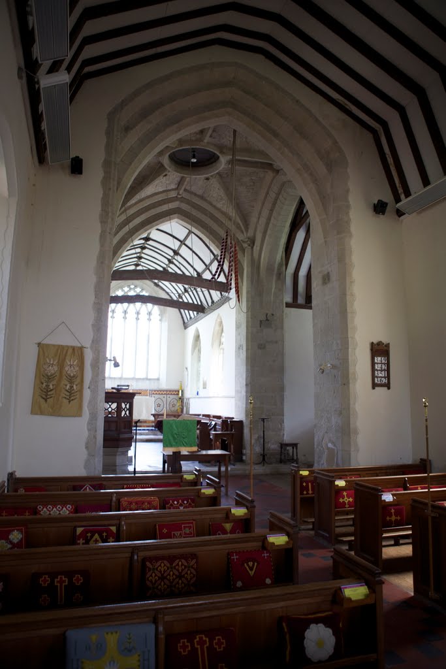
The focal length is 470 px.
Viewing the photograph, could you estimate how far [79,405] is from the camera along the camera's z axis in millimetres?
5441

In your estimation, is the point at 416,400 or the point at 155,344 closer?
the point at 416,400

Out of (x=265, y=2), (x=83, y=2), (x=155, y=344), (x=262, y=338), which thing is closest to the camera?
(x=83, y=2)

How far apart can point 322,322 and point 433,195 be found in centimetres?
215

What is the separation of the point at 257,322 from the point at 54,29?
737cm

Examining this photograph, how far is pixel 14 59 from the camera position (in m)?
3.63

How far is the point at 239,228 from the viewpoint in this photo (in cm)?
1016

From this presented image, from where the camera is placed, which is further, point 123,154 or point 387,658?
point 123,154

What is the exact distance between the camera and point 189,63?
6.38 m

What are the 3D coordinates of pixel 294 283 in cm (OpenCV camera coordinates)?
(167, -117, 1088)

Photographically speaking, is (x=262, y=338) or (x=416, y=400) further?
(x=262, y=338)

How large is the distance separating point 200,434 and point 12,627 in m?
8.22

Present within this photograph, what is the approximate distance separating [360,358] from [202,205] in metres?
5.63

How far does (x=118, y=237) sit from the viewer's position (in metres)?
10.6

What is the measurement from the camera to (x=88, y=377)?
219 inches

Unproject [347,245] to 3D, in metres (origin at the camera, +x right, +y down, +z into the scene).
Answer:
(1.71, -1.22, 6.46)

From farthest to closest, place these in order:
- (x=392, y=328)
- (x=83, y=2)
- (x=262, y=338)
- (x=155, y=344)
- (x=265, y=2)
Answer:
(x=155, y=344) → (x=262, y=338) → (x=392, y=328) → (x=265, y=2) → (x=83, y=2)

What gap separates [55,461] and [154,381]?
578 inches

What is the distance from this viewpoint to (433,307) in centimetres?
605

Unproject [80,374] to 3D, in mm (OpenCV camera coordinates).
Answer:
(-1669, 471, 5496)

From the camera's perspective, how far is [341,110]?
661cm

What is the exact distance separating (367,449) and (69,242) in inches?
180

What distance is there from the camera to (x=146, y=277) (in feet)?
33.9
